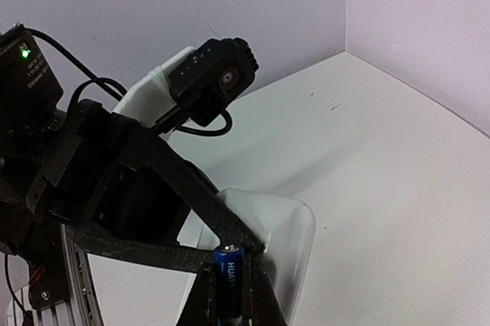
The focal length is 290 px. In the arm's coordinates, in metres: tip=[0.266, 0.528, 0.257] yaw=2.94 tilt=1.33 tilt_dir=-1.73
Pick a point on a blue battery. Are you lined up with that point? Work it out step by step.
Blue battery: at (230, 276)
Going straight down, the gripper lands at: (229, 274)
Error right in the picture ≈ 0.002 m
Error up in the picture ≈ -0.004 m
Picture right, in the arm's axes = (cos(yaw), sin(yaw)) = (cos(2.94), sin(2.94)) = (-0.980, 0.200)
Picture up, in the arm's axes = (-sin(yaw), cos(yaw)) = (-0.200, -0.980)
Move = error right * picture right + error up * picture up = 0.002 * (-0.980, 0.200) + (-0.004) * (-0.200, -0.980) = (-0.001, 0.004) m
Goal = tip + move = (0.266, 0.528) + (-0.001, 0.004) = (0.265, 0.532) m
Length of the move = sqrt((-0.001)^2 + 0.004^2) = 0.004 m
Lined up (within 0.02 m)? 0.004 < 0.02, so yes
